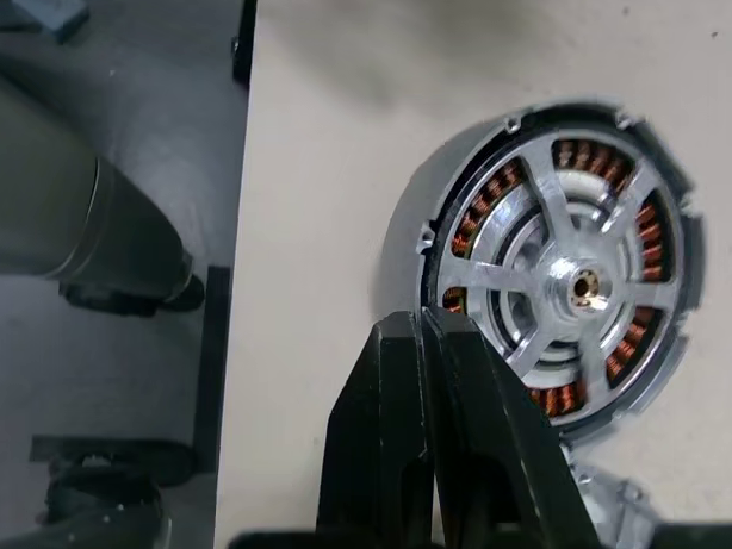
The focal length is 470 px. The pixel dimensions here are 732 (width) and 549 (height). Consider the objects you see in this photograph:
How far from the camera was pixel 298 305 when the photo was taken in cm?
13.2

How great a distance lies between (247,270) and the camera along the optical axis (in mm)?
128

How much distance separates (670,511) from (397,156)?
0.160m

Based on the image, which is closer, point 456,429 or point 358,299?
point 456,429

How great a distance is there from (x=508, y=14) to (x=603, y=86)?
4.8 cm

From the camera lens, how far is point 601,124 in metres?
0.127

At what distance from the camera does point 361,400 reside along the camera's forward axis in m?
0.067

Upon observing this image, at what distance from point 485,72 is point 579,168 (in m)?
0.057

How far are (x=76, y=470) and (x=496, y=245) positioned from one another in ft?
2.502

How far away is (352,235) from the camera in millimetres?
140

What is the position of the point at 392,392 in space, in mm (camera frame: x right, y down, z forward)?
(4, 17, 68)

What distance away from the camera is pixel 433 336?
82mm

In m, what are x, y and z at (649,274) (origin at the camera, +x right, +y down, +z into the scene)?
(0.085, 0.000, 0.140)

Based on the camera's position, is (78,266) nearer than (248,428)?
No

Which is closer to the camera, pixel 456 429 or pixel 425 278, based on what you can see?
pixel 456 429

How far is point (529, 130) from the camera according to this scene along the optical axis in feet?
0.408

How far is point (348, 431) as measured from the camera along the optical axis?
0.206 ft

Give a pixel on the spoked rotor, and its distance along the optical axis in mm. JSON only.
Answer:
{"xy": [568, 281], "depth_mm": 124}
